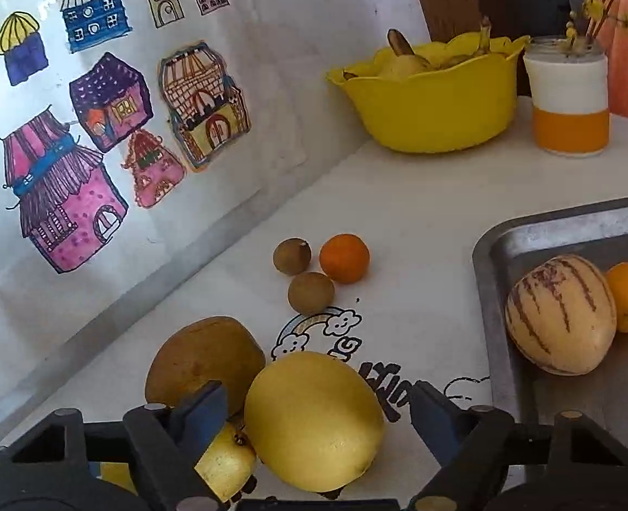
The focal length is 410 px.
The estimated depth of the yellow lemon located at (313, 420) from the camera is 0.136 m.
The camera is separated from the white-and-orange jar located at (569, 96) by 0.283 m.
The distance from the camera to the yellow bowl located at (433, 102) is 0.329 m.
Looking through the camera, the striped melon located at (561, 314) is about 0.140 m away.
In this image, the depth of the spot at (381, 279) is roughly 0.264 m.
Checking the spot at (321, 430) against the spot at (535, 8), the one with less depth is the spot at (321, 430).
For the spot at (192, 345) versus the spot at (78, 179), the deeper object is the spot at (78, 179).
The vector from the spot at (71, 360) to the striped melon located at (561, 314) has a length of 0.311 m.
